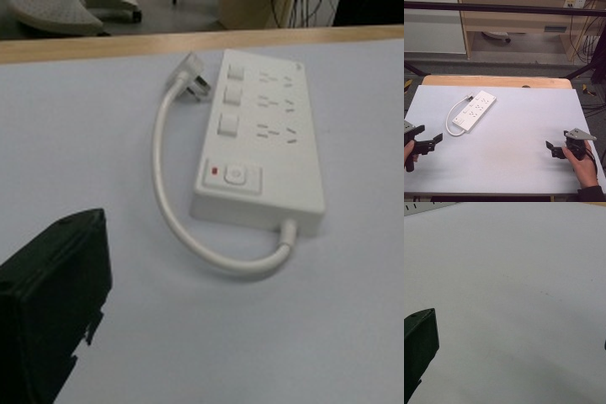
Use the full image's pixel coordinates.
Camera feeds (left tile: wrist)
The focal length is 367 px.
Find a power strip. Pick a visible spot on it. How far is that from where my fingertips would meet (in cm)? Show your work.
Where the fingertips would meet: pixel (260, 226), depth ≈ 11.4 cm
Power strip: pixel (261, 139), depth ≈ 27.6 cm
Forward = object depth - fingertip depth = 27.6 - 11.4 = 16.2 cm
Right of the fingertips ≈ 1.5 cm
Down from the fingertips ≈ -5.5 cm
Straight-line distance = √(forward² + right² + down²) = √(16.2² + 1.5² + (-5.5)²) = 17.2 cm
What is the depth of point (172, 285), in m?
0.207
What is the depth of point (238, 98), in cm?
30.6
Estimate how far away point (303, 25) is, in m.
1.697
